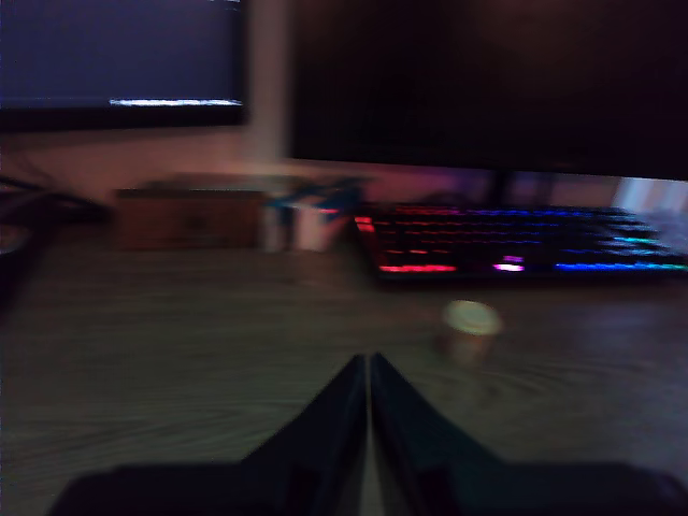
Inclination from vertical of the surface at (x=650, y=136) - 1 deg
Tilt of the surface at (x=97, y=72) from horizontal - 90 deg
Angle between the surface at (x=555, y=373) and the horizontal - 0 deg
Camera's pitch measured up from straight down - 63 deg
